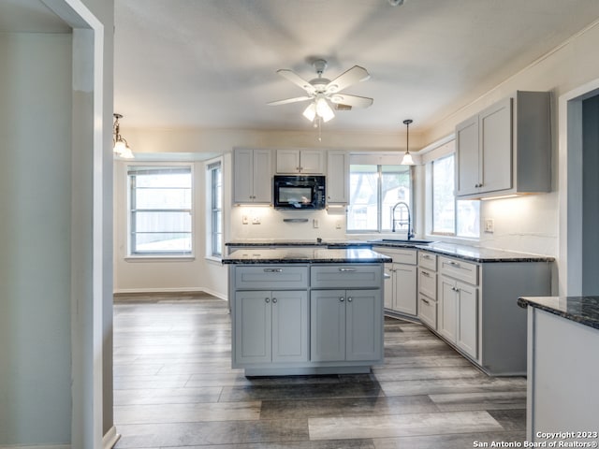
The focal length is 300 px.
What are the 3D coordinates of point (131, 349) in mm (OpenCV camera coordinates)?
(-1568, 1166, 2805)

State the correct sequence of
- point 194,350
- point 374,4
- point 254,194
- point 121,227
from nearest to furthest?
point 374,4
point 194,350
point 254,194
point 121,227

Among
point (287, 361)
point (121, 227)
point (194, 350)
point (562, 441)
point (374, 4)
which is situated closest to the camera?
point (562, 441)

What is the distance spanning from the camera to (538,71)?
98.0 inches

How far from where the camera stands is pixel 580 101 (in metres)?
2.19

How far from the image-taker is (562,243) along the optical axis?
2234mm

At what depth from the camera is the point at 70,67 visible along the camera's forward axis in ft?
5.04

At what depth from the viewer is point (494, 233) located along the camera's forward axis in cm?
302

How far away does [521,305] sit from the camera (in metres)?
1.28

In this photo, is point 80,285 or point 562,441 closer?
point 562,441

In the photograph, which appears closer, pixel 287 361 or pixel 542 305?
pixel 542 305

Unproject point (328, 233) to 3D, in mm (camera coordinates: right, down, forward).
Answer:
(435, 136, 4582)

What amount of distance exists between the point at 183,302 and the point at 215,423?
2886 millimetres

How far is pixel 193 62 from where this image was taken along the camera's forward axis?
2.53m

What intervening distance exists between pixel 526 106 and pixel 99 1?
114 inches

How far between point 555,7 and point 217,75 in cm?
250

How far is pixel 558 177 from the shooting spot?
229cm

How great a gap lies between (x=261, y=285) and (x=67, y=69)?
1674 mm

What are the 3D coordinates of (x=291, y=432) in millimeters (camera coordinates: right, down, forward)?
(-45, 1171, 1690)

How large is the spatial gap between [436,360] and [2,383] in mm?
2902

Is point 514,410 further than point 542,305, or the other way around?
point 514,410

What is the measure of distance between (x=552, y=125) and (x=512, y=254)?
106 cm

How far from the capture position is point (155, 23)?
6.65 feet
